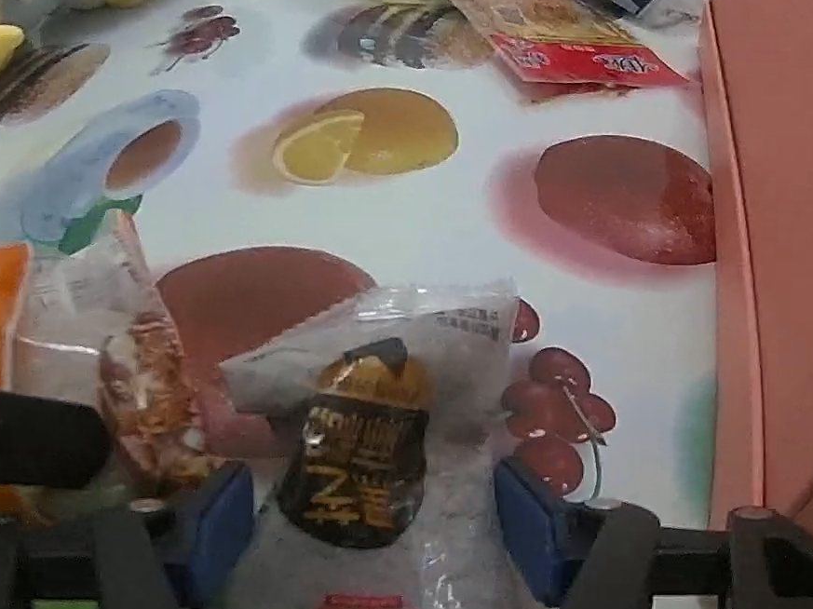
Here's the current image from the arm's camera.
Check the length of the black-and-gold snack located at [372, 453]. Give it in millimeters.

Around 41 millimeters long.

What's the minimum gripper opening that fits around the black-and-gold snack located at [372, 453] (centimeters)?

I'd say 2.5 centimeters.

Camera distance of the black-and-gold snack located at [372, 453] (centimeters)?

Roughly 12.8 centimeters.

